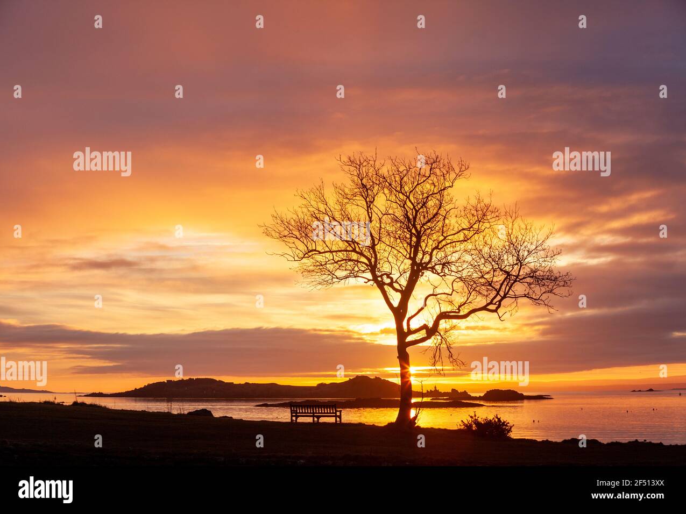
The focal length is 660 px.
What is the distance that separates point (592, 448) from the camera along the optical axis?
2748 cm

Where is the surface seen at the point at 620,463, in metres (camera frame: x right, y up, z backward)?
(9.02, -6.70, -21.56)

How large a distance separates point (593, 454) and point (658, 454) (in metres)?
2.56

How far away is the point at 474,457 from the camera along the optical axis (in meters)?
22.6

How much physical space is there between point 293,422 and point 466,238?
46.1ft

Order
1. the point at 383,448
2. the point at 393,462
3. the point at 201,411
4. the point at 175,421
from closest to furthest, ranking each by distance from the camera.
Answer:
the point at 393,462 < the point at 383,448 < the point at 175,421 < the point at 201,411

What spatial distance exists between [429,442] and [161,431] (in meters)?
11.1

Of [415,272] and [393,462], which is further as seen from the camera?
[415,272]

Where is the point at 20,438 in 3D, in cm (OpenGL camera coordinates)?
(-1063, -600, -2180)

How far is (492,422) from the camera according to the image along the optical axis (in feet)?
107

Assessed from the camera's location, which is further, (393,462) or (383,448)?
(383,448)

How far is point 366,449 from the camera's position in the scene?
78.1 ft

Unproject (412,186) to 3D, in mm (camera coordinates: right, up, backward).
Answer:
(3564, 3633, -34041)

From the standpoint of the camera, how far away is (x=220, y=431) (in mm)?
28423

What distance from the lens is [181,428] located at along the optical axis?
2893 cm

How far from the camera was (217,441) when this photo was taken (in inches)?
973

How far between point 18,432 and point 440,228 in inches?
828

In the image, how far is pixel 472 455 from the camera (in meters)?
23.2

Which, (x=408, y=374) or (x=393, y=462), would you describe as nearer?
(x=393, y=462)

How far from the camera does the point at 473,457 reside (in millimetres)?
22341
